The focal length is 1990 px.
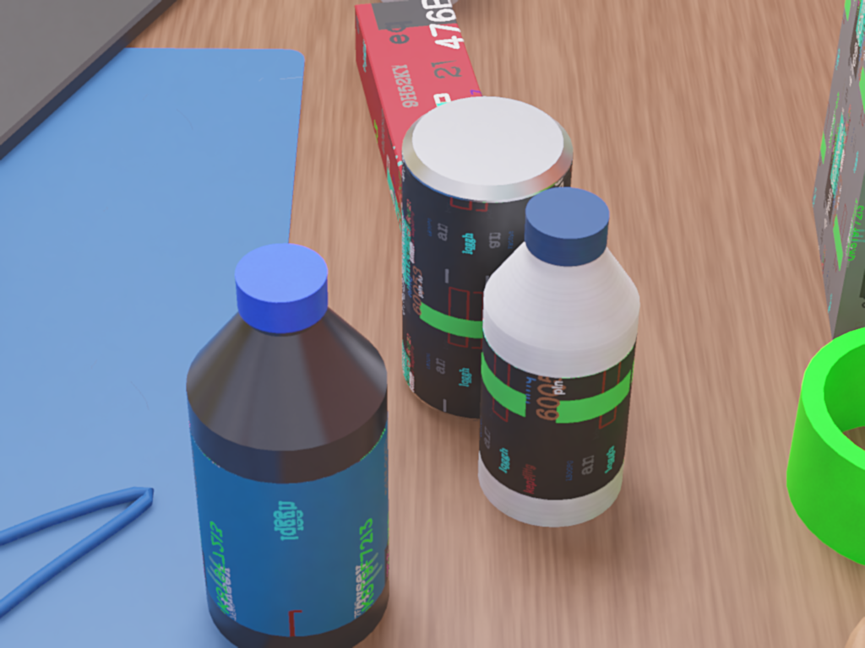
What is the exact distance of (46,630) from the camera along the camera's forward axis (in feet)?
2.410

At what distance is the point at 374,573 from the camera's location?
0.717 m

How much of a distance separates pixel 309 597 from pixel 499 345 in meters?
0.116

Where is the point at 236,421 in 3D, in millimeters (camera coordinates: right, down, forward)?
(-64, 32, 655)

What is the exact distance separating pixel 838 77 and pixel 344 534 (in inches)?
13.16

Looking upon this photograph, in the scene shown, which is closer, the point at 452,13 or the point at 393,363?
the point at 393,363

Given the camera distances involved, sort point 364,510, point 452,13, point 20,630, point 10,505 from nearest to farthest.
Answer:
point 364,510
point 20,630
point 10,505
point 452,13

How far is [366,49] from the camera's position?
972mm

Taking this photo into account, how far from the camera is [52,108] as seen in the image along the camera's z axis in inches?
38.52

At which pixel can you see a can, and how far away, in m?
(465, 232), 0.754 m

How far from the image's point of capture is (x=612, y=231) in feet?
3.016

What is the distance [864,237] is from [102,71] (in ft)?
1.328

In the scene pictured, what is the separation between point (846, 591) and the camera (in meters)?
0.755

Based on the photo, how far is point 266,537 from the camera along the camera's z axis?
26.80 inches

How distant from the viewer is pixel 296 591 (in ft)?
2.290

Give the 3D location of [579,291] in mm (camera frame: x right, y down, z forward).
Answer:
(53, -12, 715)

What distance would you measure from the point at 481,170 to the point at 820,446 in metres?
0.165

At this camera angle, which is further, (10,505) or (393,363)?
(393,363)
